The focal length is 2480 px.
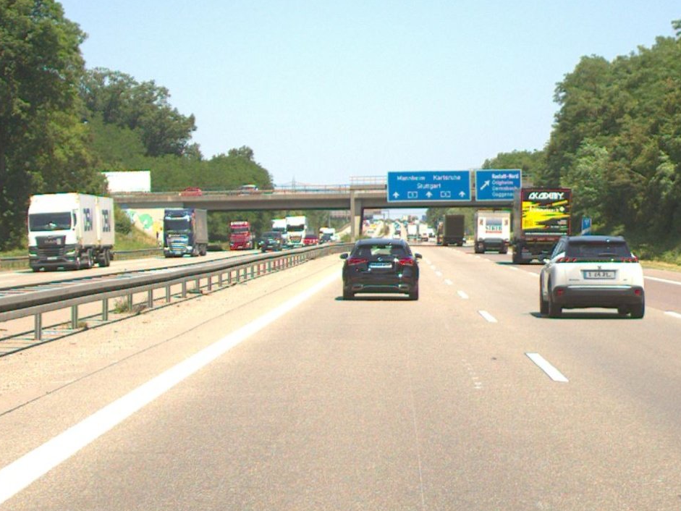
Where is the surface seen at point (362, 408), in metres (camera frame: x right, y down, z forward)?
(0.19, 1.32, 21.43)

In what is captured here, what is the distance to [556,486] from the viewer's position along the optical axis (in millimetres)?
15078

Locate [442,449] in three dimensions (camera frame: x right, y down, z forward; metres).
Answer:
(0.72, 1.36, 17.50)

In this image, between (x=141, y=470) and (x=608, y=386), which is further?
(x=608, y=386)

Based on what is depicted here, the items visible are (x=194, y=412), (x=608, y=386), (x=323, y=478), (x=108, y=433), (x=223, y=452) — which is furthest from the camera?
(x=608, y=386)

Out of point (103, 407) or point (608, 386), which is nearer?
point (103, 407)

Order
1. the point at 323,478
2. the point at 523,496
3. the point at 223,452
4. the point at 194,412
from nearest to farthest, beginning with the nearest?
the point at 523,496, the point at 323,478, the point at 223,452, the point at 194,412

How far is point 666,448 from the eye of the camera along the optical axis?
17870 mm

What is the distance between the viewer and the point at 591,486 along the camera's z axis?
15101mm

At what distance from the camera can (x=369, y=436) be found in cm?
1870

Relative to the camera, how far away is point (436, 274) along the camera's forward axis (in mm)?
55280

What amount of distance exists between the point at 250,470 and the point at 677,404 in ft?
23.5

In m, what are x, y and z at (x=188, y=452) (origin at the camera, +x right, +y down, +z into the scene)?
(-1.05, 1.36, 17.24)

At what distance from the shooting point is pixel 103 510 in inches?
537

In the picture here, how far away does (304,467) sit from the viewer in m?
16.1

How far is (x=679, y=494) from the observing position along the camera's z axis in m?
14.7

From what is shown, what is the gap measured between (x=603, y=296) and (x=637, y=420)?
2388 cm

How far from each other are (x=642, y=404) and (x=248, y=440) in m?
5.28

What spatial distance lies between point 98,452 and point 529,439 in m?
3.24

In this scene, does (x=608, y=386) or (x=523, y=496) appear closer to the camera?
(x=523, y=496)

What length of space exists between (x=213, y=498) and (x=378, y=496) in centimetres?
96

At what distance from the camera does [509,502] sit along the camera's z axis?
14.2 metres

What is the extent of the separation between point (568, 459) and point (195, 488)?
10.3ft
